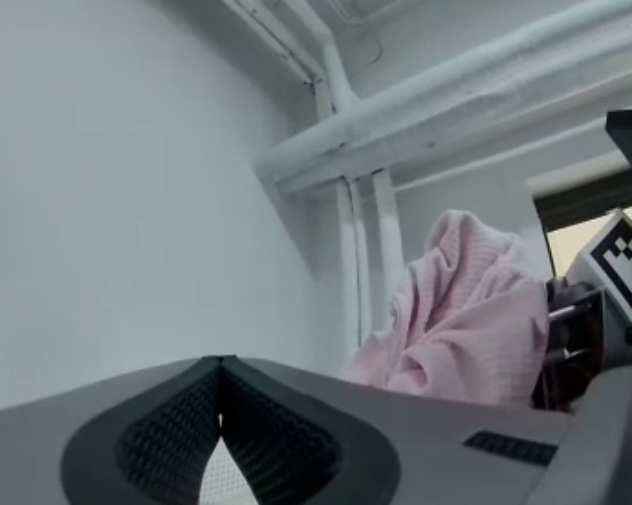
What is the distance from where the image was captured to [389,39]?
1.455m

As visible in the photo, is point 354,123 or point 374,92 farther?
point 374,92

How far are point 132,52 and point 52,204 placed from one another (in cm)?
72.9

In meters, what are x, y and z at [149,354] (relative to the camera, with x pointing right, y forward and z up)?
(-0.467, 0.696, -0.318)

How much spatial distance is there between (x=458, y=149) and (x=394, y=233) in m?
0.574

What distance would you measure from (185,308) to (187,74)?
1.018m

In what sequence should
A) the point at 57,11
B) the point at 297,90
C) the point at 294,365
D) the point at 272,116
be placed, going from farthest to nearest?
1. the point at 297,90
2. the point at 272,116
3. the point at 294,365
4. the point at 57,11

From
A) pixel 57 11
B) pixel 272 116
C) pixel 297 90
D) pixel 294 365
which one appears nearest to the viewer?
pixel 57 11

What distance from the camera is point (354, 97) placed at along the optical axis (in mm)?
1158

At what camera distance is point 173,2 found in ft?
3.163

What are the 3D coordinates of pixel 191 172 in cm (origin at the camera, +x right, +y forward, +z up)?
(-45.4, 93.1, 30.0)

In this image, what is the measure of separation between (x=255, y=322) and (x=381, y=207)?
2.392ft

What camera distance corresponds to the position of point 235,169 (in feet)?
3.770

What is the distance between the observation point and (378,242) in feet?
4.238

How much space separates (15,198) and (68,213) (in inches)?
5.91

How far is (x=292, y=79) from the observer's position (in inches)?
71.11

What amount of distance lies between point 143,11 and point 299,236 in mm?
1373

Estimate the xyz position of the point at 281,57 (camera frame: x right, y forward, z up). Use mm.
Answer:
(-128, 1323, 1073)

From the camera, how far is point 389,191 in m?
1.270

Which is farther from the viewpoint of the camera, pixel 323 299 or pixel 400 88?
pixel 323 299

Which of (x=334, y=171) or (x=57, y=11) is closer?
(x=57, y=11)

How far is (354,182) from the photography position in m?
1.341

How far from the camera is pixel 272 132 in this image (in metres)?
1.457
